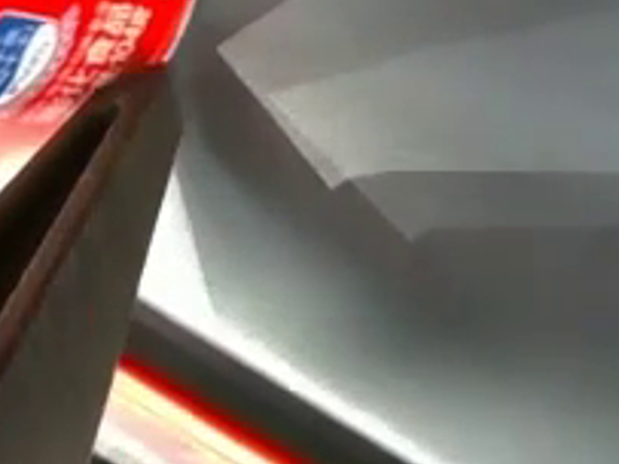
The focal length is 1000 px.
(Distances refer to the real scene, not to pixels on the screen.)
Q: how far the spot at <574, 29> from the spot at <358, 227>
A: 43 mm
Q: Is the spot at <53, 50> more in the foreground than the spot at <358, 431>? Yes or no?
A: yes
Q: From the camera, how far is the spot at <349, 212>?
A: 150 mm
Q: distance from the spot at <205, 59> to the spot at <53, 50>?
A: 44 mm
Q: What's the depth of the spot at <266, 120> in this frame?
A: 154 mm
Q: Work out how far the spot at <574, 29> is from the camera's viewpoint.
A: 140 mm
